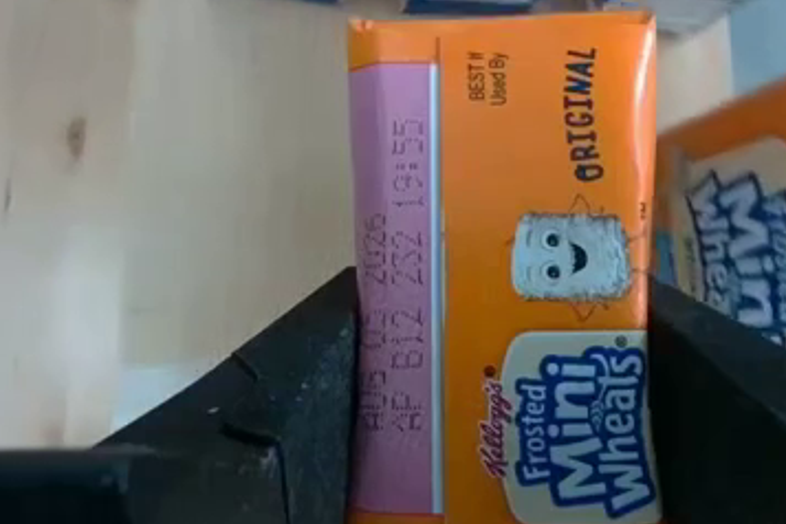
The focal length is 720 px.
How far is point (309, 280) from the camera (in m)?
0.210
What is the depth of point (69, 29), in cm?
34.9
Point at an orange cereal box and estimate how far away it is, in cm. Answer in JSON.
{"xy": [503, 267], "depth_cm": 8.6}
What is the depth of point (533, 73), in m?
0.090
